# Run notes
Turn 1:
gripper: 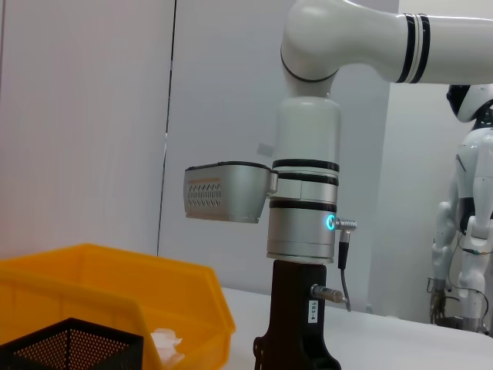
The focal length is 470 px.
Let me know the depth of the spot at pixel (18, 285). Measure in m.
0.456m.
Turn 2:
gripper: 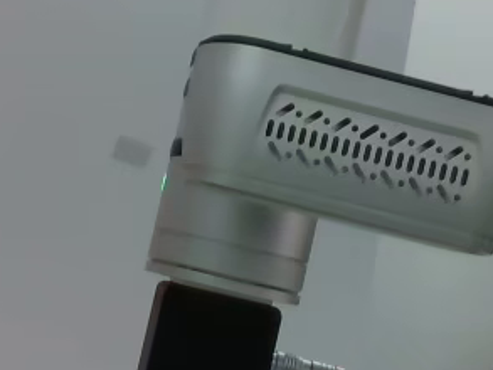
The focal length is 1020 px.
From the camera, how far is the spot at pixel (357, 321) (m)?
0.803m.
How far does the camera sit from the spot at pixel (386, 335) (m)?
2.556m.
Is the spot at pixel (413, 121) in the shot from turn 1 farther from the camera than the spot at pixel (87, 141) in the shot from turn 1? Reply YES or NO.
YES.
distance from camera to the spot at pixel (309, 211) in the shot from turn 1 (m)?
0.392m.
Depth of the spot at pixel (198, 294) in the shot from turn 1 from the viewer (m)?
0.529m.
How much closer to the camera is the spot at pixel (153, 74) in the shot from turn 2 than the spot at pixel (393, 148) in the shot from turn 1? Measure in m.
1.710m.
